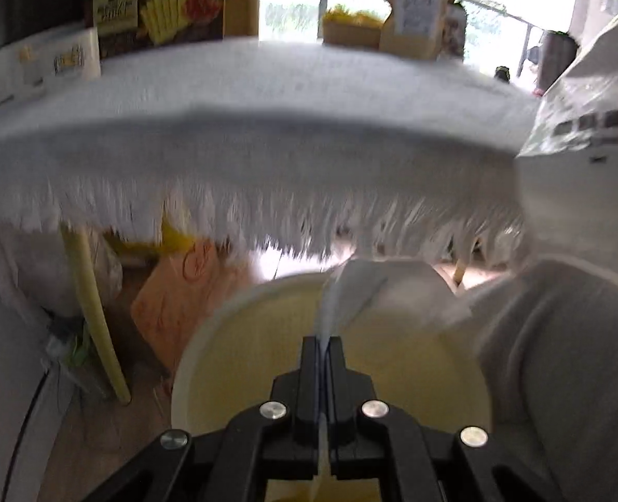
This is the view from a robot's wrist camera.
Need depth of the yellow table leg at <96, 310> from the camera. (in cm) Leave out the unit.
49.5

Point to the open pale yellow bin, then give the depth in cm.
<229, 325>, 23.9 centimeters

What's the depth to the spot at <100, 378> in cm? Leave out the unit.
61.5

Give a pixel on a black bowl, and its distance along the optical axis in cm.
Black bowl not found.

